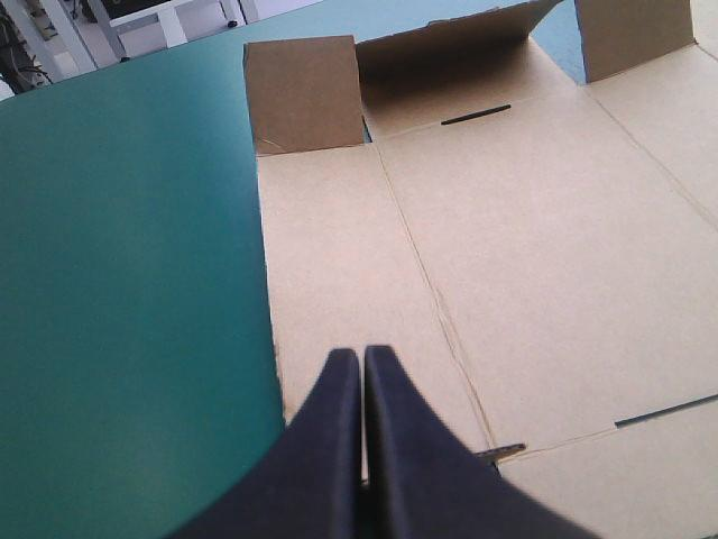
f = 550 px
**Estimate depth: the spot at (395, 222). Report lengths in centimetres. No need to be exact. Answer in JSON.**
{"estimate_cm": 39}

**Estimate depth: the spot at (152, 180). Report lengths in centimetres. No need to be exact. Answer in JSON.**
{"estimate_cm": 48}

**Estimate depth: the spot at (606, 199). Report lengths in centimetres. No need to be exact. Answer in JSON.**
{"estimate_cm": 37}

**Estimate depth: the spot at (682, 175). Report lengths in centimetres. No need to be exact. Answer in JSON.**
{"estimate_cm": 37}

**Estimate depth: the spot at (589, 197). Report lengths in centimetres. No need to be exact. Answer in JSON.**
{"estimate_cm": 37}

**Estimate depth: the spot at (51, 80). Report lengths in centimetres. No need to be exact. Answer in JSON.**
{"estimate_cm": 186}

